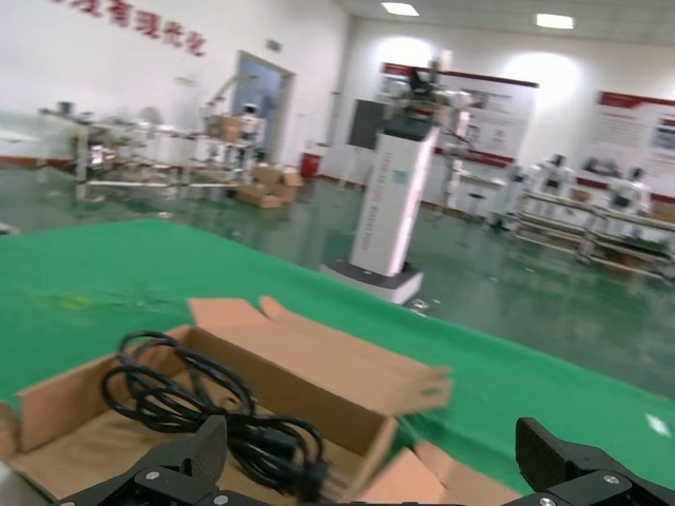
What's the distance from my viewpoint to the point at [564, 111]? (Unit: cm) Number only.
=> 576.1
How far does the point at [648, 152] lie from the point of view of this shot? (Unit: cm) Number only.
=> 545.0
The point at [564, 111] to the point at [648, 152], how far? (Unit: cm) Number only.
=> 119.3
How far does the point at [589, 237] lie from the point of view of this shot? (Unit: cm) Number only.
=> 539.3
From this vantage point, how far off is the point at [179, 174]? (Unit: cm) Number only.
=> 490.0
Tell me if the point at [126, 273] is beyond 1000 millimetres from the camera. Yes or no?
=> No
